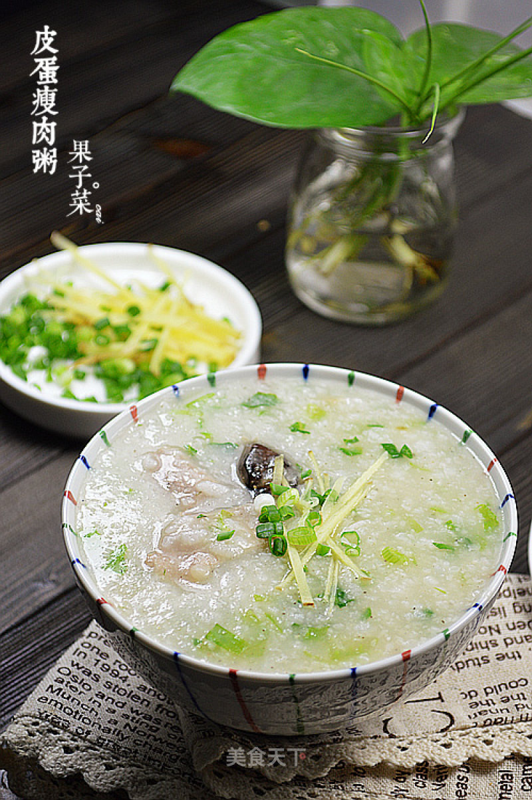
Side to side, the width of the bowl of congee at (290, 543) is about 5 inches.
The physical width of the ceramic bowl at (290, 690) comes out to 4 inches.
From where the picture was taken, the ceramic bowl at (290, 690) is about 14 inches away.
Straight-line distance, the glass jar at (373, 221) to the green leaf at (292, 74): 3 inches.
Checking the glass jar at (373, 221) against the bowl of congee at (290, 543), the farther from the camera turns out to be the glass jar.
